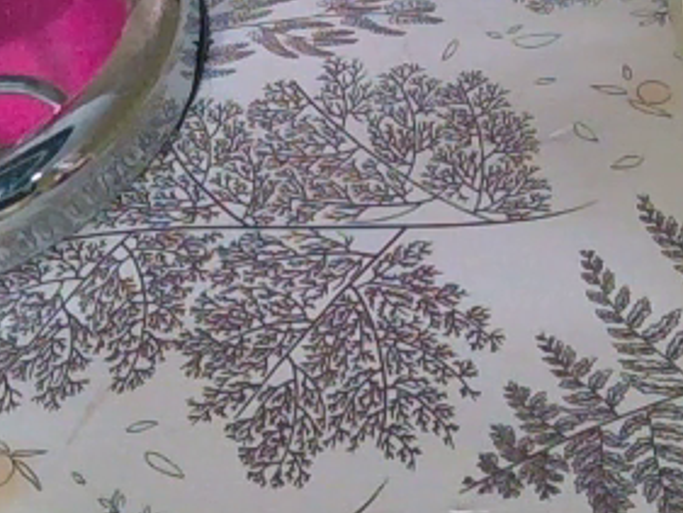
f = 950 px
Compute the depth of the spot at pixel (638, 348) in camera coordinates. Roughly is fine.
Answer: 0.18 m.
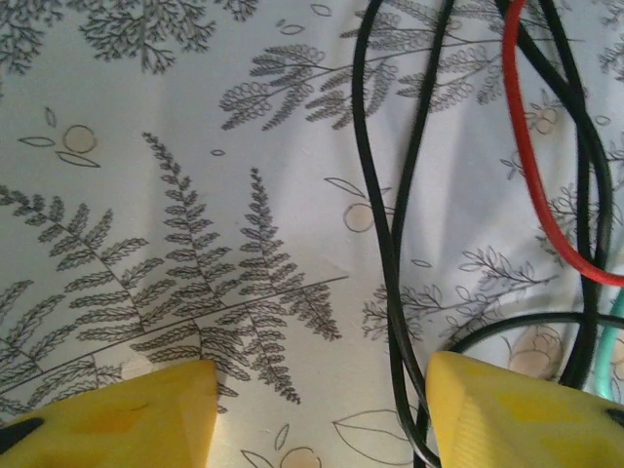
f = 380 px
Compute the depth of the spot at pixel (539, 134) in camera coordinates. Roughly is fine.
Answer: 0.11 m.
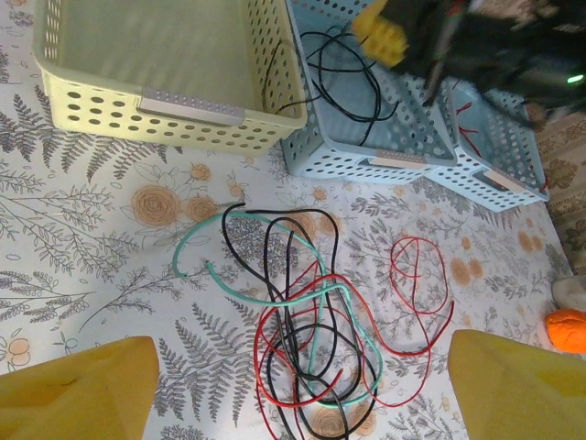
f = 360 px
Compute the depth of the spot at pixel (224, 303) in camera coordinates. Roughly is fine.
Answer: 0.31 m.
